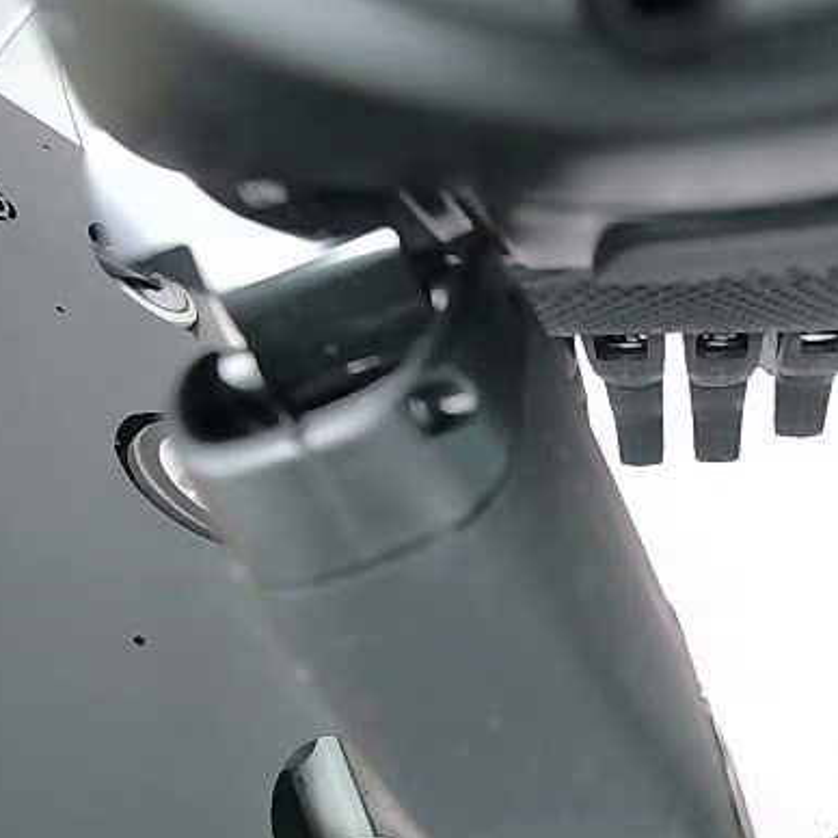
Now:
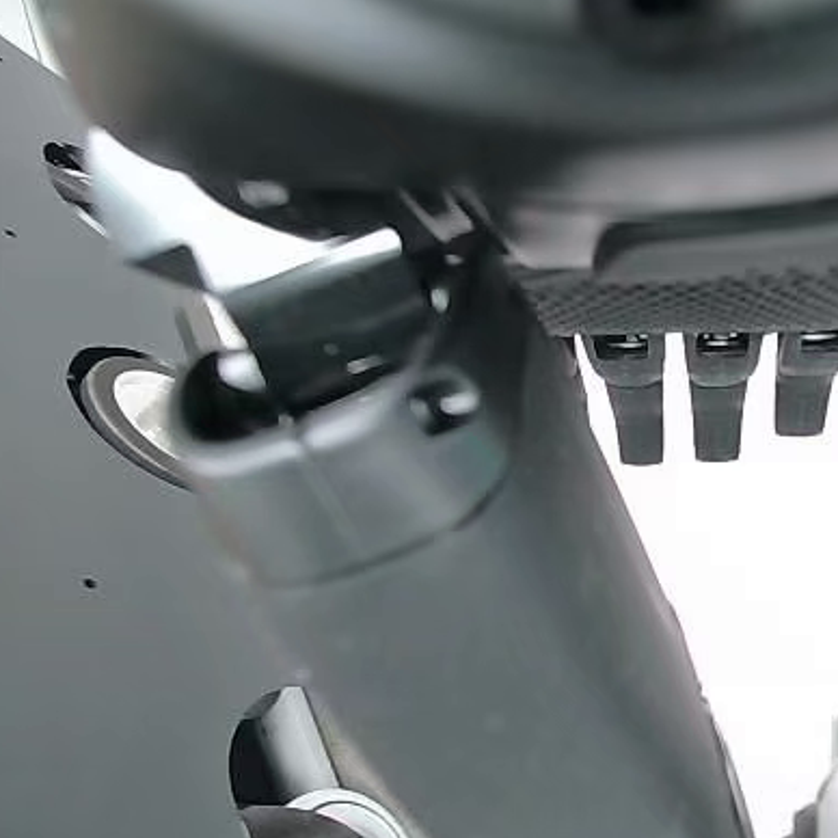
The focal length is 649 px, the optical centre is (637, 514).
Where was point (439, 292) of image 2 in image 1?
on the gripper
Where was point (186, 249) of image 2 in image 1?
on the gripper
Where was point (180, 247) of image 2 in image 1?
on the gripper
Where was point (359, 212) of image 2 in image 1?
on the gripper
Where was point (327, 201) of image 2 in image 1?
on the gripper
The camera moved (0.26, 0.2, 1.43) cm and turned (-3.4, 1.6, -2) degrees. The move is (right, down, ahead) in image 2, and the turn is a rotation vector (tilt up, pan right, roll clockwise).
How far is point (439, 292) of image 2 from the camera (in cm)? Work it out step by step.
In image 1: it moves with the camera, so can't triangulate
Depth by eye ≈ 5.2 cm
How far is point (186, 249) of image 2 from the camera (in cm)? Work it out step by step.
In image 1: it moves with the camera, so can't triangulate
Depth by eye ≈ 5.0 cm
